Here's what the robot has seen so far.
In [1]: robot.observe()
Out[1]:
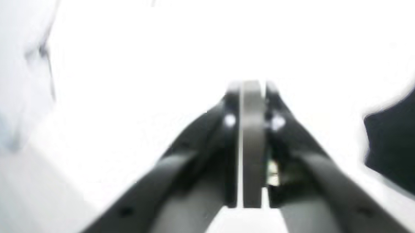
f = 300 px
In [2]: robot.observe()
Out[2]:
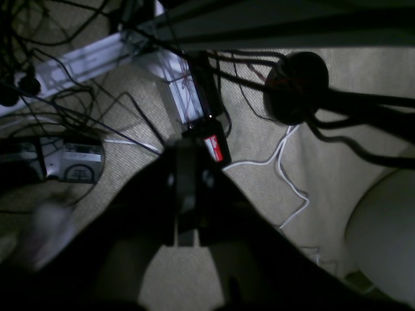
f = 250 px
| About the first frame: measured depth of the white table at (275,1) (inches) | 11.4 |
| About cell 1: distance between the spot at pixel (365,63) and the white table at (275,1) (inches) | 4.4 |
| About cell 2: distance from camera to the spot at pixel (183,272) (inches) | 35.5 |
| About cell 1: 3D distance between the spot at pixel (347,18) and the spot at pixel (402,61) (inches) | 2.3 |
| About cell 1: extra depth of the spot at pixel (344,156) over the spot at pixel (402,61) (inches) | 1.3 |
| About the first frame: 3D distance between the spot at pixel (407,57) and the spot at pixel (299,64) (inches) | 3.6 |
